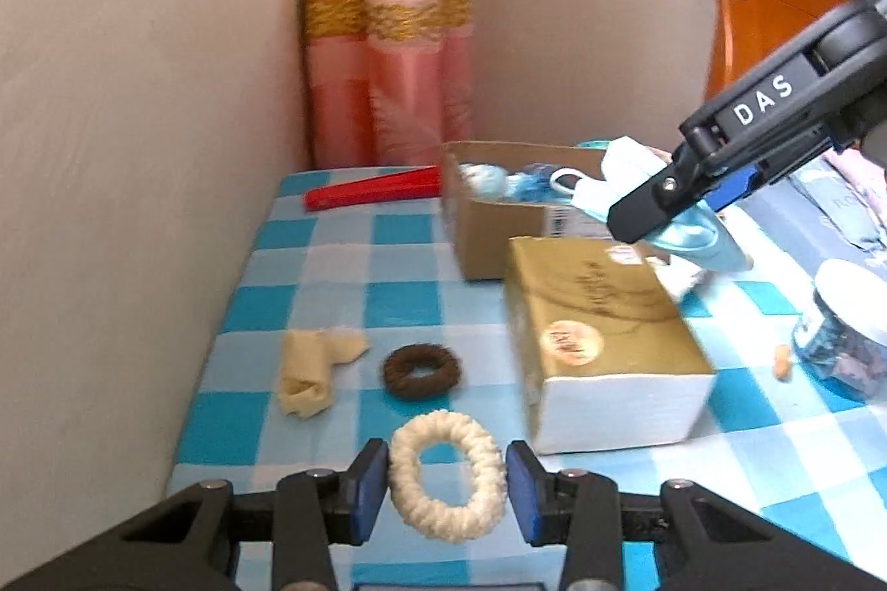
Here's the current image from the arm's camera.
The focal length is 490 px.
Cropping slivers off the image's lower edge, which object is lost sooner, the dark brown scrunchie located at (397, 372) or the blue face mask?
the dark brown scrunchie

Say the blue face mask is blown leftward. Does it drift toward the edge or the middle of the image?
the middle

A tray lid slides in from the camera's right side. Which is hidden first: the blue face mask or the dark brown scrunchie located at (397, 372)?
the blue face mask

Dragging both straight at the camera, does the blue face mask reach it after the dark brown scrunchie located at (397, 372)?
no

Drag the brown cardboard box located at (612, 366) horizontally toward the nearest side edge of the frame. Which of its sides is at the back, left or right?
left

